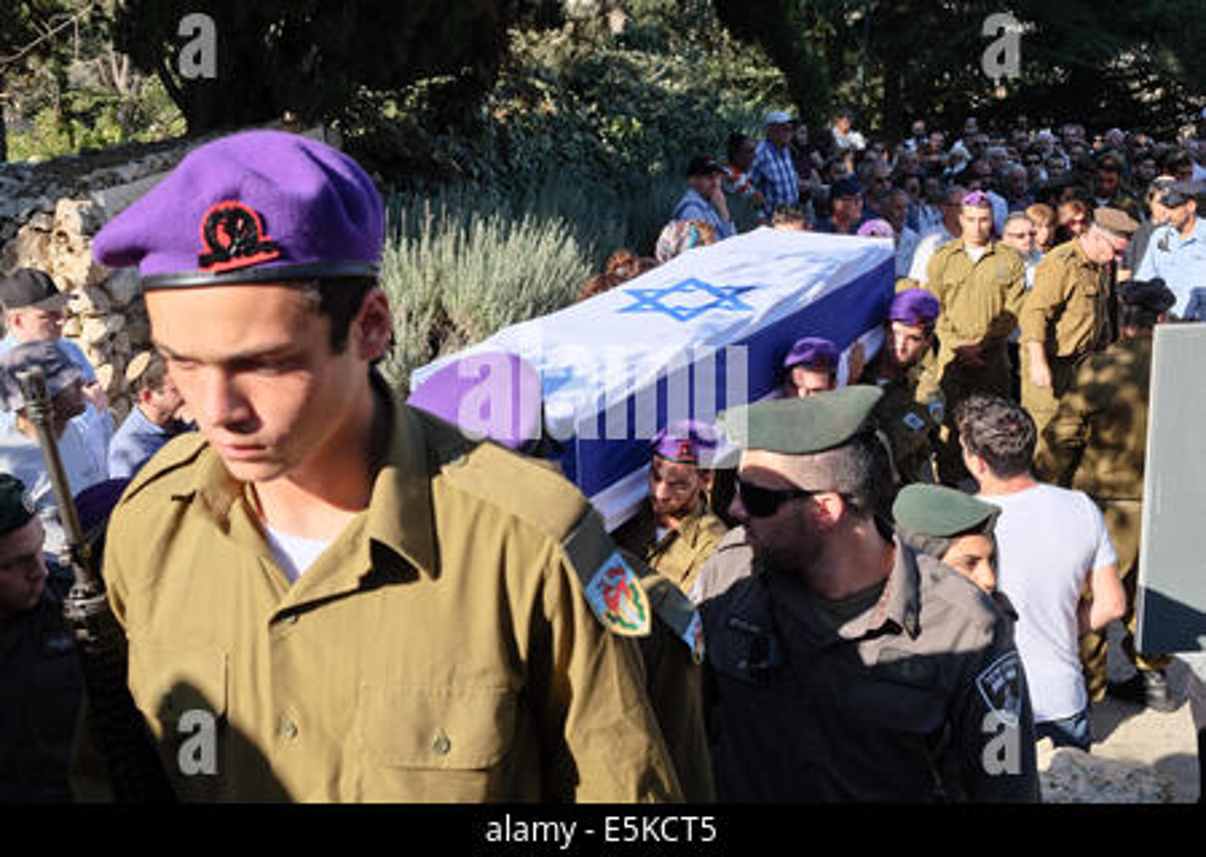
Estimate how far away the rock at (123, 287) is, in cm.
699.2
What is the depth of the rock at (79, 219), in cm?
700.2
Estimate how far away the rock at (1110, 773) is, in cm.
334.7
